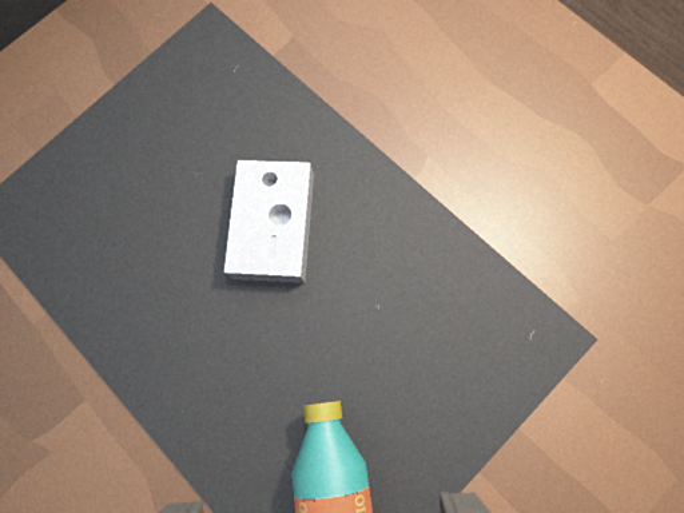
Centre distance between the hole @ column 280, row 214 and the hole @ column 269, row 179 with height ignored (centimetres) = 3.5
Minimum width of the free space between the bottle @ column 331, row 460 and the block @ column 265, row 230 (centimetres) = 10.6
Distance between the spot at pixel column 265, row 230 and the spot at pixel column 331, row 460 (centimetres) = 19.7
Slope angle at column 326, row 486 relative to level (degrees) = 0
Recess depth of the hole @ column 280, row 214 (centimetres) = 2.1
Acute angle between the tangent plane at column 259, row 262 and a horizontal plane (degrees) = 0
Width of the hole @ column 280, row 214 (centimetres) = 2.1
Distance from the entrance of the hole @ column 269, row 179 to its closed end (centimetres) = 2.0
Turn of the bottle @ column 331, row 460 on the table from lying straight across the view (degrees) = 83
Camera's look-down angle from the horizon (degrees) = 75
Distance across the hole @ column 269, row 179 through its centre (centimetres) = 1.5
